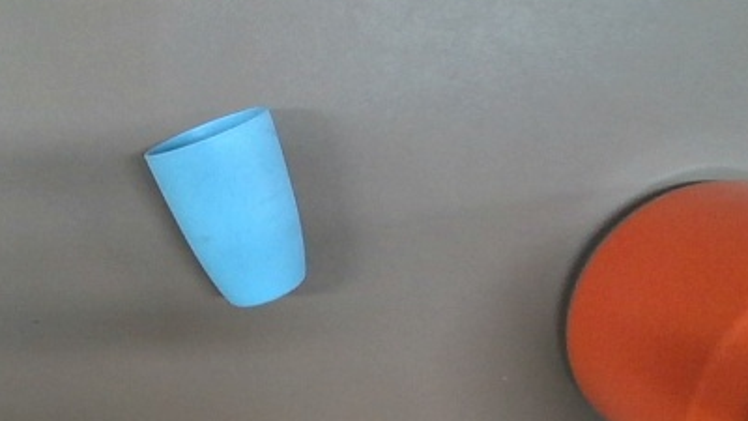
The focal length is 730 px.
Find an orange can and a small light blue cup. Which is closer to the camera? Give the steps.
Orange can: pixel (724, 311), depth ≈ 33.2 cm
Small light blue cup: pixel (221, 174), depth ≈ 39.8 cm
Depths: 33.2 < 39.8
Closer to the camera: orange can
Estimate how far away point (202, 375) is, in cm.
51.0
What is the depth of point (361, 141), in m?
0.459
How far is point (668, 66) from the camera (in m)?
0.439
